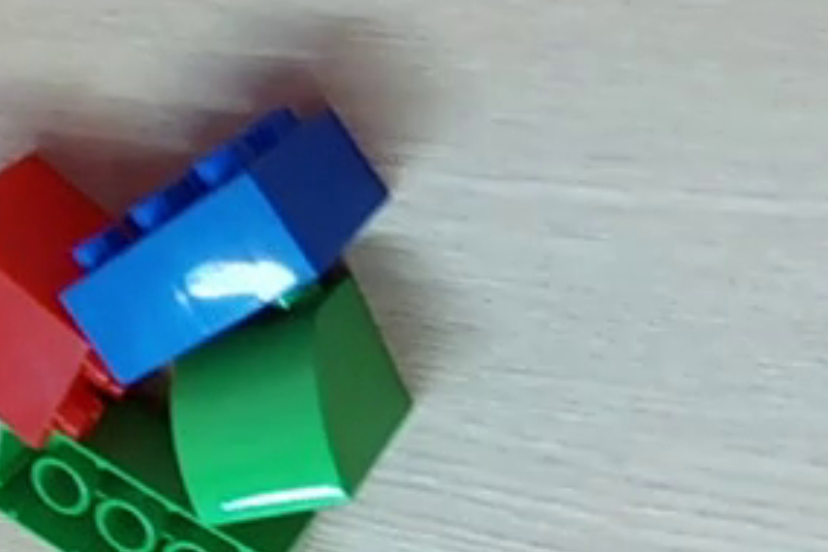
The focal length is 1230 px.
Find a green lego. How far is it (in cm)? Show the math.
Pixel: (286, 408)
Opposite edges: (180, 468), (393, 361)
Span in pixels = √((393 - 180)² + (468 - 361)²) = 238 px
True span ≈ 4.2 cm
Depth = focal length × true span / span in pixels = 1230 × 4.2 / 238 = 21.7 cm
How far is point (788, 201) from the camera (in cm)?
18.3
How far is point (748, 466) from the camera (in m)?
0.199
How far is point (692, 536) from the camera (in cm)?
20.7
